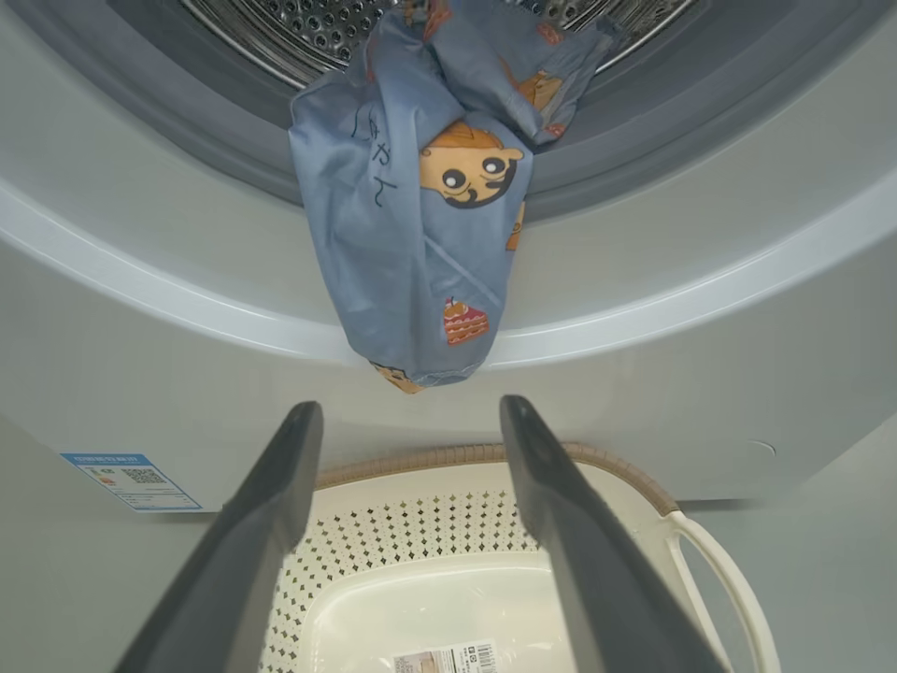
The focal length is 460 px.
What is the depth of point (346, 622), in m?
0.35
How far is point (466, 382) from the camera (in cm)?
24.8
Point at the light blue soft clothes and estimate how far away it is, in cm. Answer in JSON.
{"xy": [412, 253], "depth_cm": 18.2}
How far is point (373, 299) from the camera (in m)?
0.20
